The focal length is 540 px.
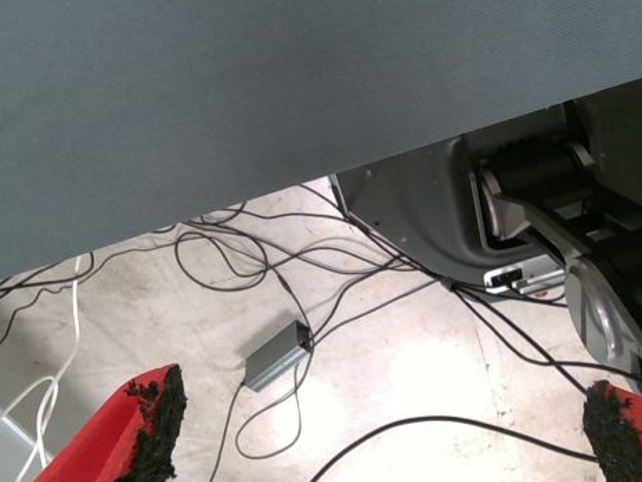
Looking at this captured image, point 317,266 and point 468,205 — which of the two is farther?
point 317,266

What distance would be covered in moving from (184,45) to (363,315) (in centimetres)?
141.8

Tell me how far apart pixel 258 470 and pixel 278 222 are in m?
1.104

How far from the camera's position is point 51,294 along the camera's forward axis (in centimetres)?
140.9

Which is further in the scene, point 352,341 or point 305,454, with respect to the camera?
point 305,454

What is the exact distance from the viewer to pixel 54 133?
0.220 m

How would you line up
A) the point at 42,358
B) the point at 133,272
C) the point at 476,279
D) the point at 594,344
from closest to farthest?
1. the point at 594,344
2. the point at 476,279
3. the point at 133,272
4. the point at 42,358

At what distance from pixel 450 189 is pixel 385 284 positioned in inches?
24.20

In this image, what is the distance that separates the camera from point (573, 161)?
0.870 metres

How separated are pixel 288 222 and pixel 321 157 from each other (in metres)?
1.145

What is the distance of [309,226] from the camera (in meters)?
1.389

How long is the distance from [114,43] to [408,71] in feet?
0.371

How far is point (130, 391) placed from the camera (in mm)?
83

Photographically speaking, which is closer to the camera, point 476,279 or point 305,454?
point 476,279

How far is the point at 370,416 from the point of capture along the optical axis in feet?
6.100

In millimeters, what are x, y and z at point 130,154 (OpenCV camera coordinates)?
(-79, -36, 228)

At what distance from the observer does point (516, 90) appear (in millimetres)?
228

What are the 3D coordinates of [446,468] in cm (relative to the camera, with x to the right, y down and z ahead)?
(51.2, 93.1, 215.0)

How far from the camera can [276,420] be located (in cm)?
183.3

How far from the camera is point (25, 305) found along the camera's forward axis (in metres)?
1.422

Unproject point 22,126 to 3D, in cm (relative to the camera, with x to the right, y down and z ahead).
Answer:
(-11.8, -4.5, 21.7)

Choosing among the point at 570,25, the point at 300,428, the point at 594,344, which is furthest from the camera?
the point at 300,428

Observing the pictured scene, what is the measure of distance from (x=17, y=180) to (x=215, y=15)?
10.8 cm
